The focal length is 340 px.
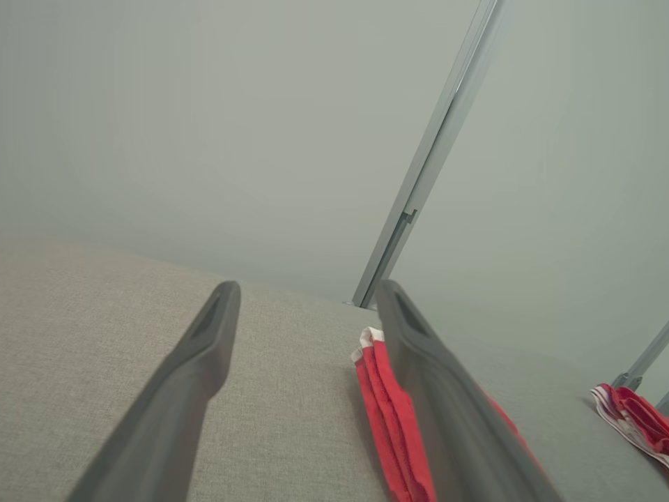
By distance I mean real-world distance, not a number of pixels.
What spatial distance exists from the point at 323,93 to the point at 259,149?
165 millimetres

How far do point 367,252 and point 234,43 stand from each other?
50.2cm

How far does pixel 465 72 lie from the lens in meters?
0.725

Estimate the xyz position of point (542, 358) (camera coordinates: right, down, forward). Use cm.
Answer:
(37.1, 19.4, 62.5)

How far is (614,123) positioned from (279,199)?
782 mm

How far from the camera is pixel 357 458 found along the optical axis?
0.847 ft

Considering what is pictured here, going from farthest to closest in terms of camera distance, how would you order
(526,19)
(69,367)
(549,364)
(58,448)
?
(526,19) > (549,364) > (69,367) > (58,448)

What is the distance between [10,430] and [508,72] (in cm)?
91.6

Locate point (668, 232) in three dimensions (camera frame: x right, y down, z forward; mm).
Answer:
(901, -50, 952)

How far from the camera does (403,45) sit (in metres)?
0.675

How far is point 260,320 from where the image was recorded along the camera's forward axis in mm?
391

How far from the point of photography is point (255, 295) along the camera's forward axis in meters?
0.455

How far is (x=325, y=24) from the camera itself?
0.633 m

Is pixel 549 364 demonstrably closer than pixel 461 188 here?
Yes

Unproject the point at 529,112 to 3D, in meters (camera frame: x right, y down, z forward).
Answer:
(0.421, -0.300, 0.775)

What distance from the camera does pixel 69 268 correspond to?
360mm

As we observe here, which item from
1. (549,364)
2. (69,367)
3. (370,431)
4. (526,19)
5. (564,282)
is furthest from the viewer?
(564,282)

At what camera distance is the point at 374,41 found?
0.661 m

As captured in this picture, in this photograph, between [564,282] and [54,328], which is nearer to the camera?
[54,328]

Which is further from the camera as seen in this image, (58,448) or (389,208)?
(389,208)

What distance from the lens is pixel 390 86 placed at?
698 mm

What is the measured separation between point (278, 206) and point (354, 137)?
0.701 ft

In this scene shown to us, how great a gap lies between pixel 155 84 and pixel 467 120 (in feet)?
2.052
